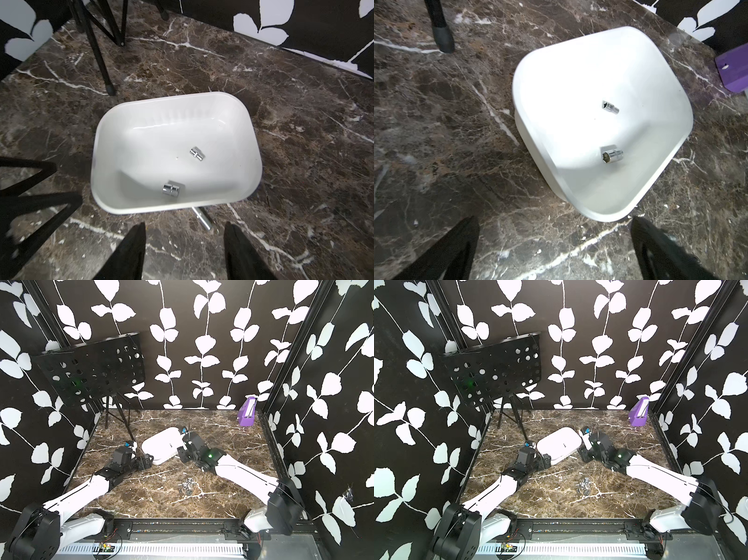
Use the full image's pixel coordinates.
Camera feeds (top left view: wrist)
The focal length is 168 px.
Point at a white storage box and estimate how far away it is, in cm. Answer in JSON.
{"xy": [127, 126], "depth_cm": 31.3}
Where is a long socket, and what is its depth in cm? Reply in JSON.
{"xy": [202, 218], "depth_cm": 26.6}
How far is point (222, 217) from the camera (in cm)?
27.0
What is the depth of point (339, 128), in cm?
31.2
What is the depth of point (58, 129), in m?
0.349
